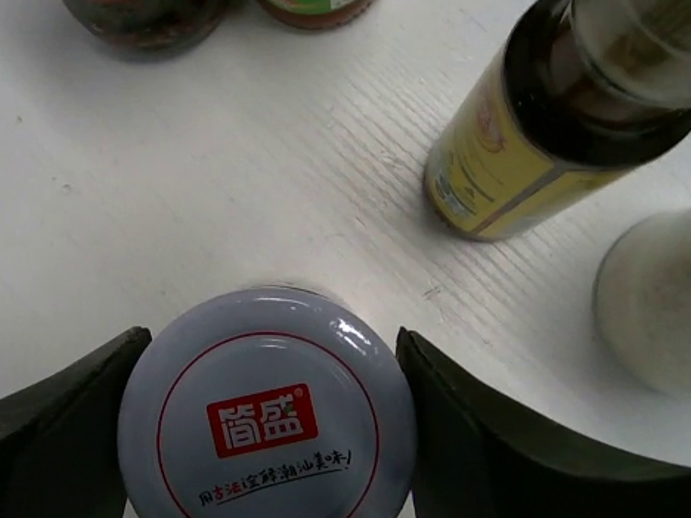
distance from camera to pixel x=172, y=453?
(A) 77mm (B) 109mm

B

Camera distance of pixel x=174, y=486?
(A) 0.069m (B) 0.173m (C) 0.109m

C

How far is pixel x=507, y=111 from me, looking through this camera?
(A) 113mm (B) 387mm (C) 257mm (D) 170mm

A

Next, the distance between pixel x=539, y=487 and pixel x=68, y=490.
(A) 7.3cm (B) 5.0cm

A

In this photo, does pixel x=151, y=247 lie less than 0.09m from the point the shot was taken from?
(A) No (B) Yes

A

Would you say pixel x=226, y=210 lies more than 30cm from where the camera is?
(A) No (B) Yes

A

